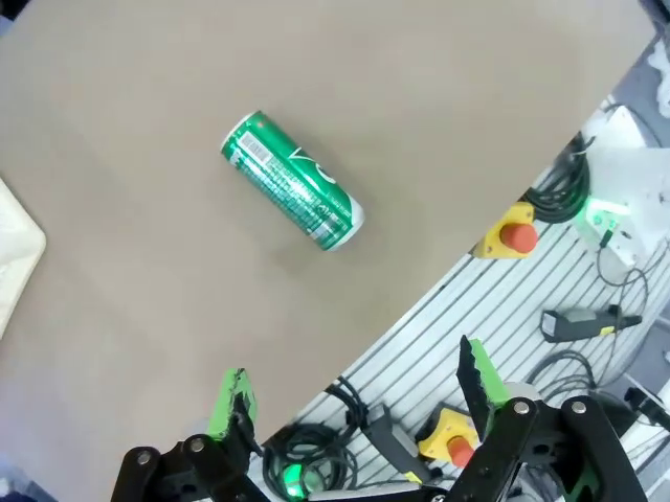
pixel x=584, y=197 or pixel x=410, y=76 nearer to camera pixel x=410, y=76
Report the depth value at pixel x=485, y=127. 36.2 centimeters
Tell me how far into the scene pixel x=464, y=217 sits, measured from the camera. 37.9 centimeters
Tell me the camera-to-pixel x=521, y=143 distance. 36.8 centimeters
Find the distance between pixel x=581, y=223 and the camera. 52.3 centimeters
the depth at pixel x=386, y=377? 56.6 centimeters
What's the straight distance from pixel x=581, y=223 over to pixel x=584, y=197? 5.1 centimeters
